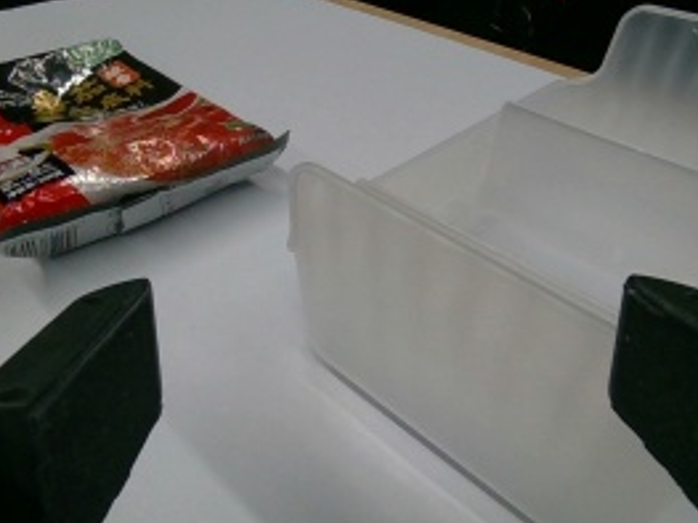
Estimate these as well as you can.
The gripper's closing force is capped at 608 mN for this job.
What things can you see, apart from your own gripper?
A food packet, a plastic container and a white table.
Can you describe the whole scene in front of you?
A shiny red and black food packet lies on a white table, to the left of a translucent plastic container with nothing visible inside it. My two dark gripper fingers show at the lower left and right edges of the view.
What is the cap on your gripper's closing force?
608 mN
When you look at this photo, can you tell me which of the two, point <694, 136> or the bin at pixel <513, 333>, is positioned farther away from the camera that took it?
Point <694, 136> is farther.
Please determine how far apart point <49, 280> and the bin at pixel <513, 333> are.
They're about 0.211 m apart.
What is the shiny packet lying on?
The white table.
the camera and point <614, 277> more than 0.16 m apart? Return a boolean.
true
